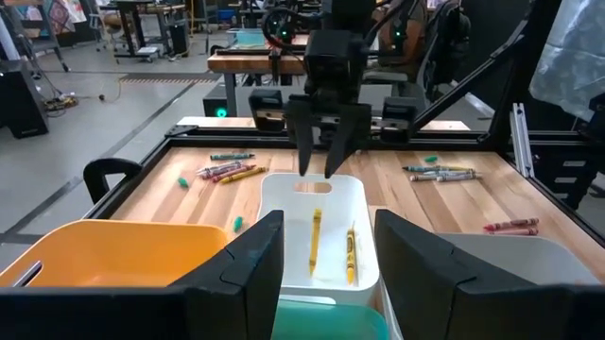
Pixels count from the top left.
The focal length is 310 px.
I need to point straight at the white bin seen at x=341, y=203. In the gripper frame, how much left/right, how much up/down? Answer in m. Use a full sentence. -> In the end effector's frame, pointing the fingers straight at the white bin seen at x=341, y=203 calls for a shift of 0.04m right and 0.14m down.
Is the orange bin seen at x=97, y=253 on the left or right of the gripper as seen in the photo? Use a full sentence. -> From the hand's current position, the orange bin seen at x=97, y=253 is to the left.
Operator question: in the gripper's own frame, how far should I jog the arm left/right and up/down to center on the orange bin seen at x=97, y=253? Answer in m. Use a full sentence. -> The alignment correction needed for the orange bin seen at x=97, y=253 in the gripper's frame is 0.26m left and 0.16m down.
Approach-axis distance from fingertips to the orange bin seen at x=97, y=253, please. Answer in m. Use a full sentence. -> Along where the gripper points, the separation between its tips and the orange bin seen at x=97, y=253 is 0.21m.
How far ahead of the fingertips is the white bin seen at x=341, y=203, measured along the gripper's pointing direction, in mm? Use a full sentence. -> Measured along the approach axis, the fingertips are short of the white bin seen at x=341, y=203 by 309mm.
